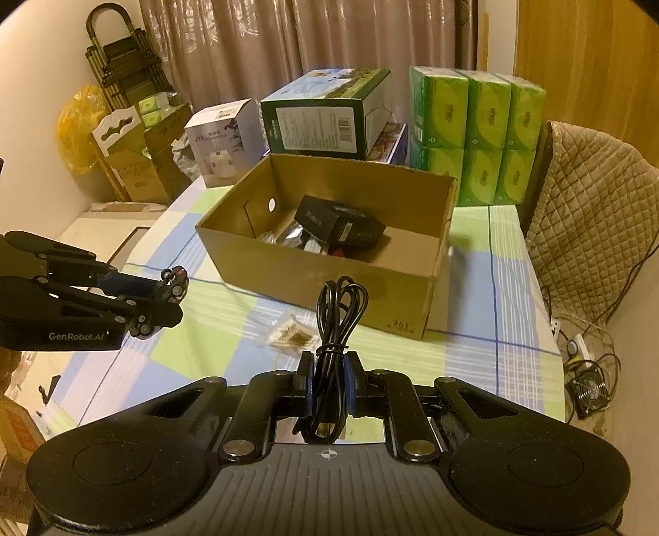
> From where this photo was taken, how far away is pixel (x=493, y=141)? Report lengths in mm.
approximately 454mm
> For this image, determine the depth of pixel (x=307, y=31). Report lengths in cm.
approximately 110cm
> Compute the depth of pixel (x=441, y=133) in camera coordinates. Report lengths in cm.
approximately 45cm
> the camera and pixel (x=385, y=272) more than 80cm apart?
no
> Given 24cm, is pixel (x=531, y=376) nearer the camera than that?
no
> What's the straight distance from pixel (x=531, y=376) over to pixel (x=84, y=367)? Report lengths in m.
approximately 0.72m
